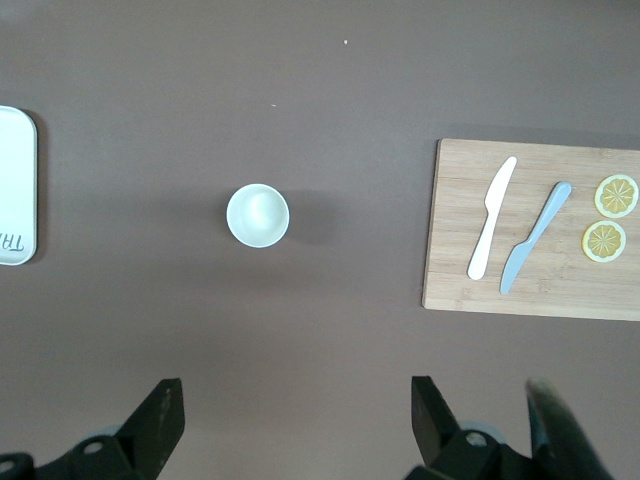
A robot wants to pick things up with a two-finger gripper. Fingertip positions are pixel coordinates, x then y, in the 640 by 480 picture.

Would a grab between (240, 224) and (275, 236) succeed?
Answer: No

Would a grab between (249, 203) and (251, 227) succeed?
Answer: No

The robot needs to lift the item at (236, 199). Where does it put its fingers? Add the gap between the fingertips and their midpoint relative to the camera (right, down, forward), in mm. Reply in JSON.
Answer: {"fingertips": [[245, 181], [255, 249]], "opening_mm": 88, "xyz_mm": [-92, -33, 499]}

